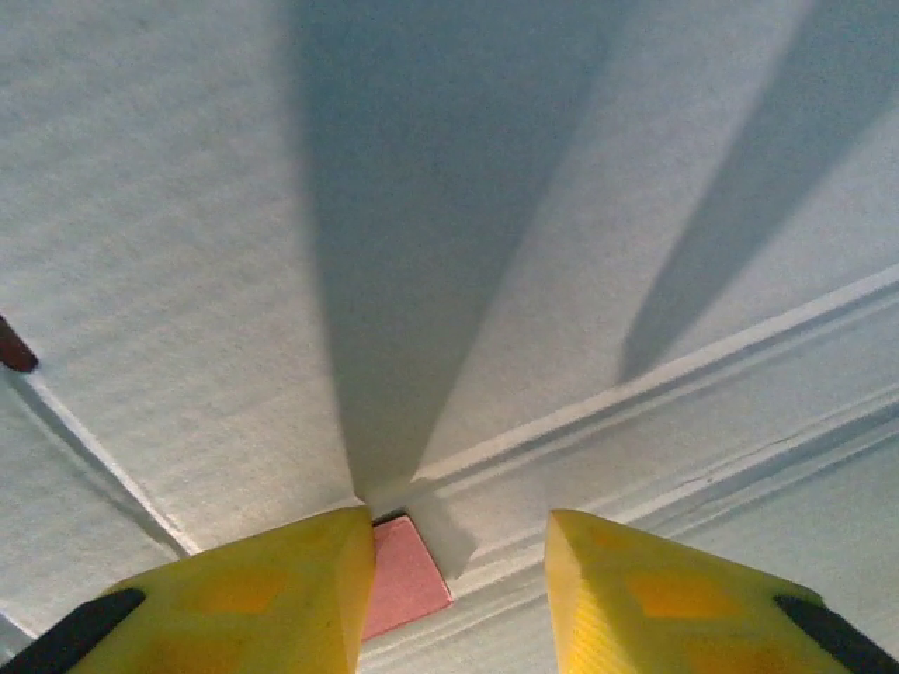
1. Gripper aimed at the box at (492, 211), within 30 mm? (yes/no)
no
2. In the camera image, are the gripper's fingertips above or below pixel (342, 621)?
above
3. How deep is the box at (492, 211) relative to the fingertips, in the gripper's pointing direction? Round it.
approx. 1 cm
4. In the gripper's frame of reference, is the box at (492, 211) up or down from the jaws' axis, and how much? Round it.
5 cm up
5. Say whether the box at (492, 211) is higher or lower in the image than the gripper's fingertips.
higher
